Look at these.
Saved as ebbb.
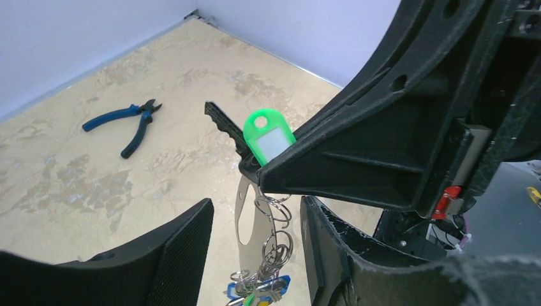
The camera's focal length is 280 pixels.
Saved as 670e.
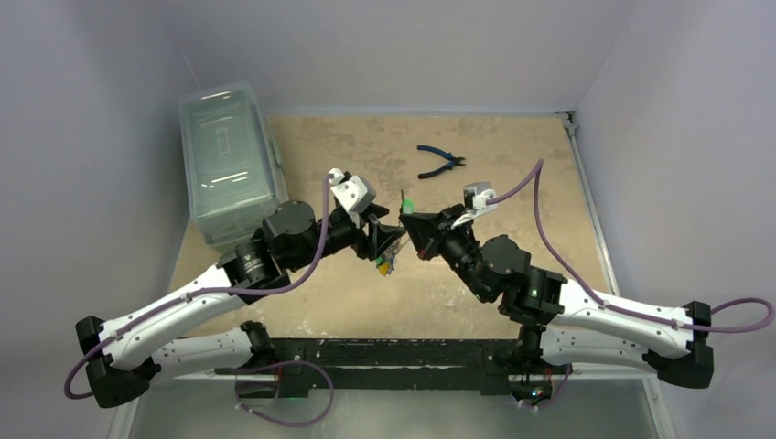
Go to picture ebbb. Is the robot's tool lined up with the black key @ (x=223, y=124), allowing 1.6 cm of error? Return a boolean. False
